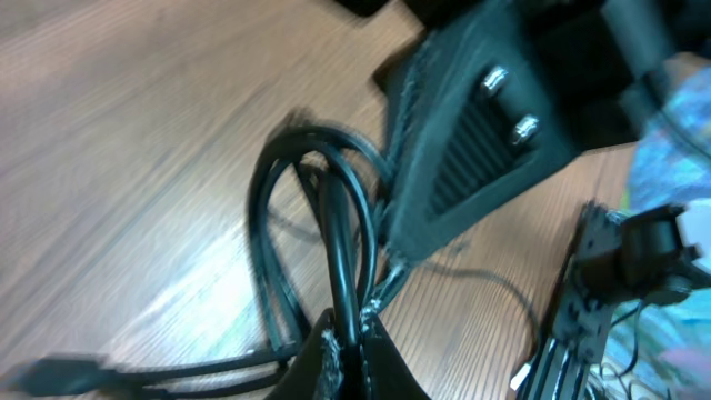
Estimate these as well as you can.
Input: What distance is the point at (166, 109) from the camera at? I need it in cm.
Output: 44.9 cm.
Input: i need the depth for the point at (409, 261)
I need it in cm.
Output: 11.2 cm.
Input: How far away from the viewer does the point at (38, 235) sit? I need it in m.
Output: 0.350 m.
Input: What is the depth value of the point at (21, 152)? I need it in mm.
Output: 380 mm.
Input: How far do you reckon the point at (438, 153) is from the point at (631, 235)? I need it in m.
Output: 0.381 m.
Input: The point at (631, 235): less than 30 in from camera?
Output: Yes.
